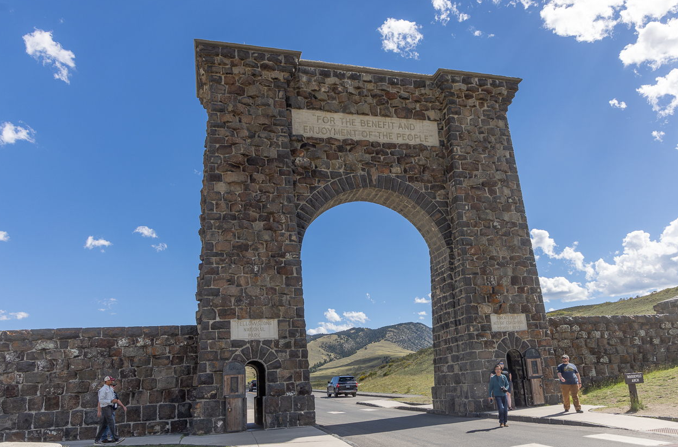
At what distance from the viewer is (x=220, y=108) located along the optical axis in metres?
13.0

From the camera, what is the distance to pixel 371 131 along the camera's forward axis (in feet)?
47.2

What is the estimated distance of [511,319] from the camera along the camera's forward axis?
13.5m

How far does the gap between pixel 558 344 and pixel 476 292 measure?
360 cm

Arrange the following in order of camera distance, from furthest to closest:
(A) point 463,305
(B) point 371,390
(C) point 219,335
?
(B) point 371,390
(A) point 463,305
(C) point 219,335

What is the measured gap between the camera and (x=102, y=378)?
11112mm

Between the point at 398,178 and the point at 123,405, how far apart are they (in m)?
9.24

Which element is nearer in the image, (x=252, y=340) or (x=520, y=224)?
(x=252, y=340)

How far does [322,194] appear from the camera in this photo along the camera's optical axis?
13.6 meters

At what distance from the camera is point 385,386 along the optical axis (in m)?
34.2

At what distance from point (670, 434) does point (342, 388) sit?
2433cm

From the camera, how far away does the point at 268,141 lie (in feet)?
42.9

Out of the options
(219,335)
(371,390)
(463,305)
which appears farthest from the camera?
(371,390)

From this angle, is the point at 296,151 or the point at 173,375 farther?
the point at 296,151

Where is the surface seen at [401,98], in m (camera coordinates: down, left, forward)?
(-3.89, -1.94, 14.93)

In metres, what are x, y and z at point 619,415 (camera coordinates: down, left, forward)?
(3.97, -5.79, 9.89)

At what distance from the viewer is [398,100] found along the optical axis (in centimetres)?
1486

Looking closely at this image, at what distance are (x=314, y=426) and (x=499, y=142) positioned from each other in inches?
396

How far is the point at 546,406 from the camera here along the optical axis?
503 inches

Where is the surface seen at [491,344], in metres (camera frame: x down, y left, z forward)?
(3.32, -4.18, 13.10)

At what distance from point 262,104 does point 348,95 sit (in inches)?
106

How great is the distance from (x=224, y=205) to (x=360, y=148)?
4.37 metres

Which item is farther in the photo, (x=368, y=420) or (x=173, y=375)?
(x=368, y=420)
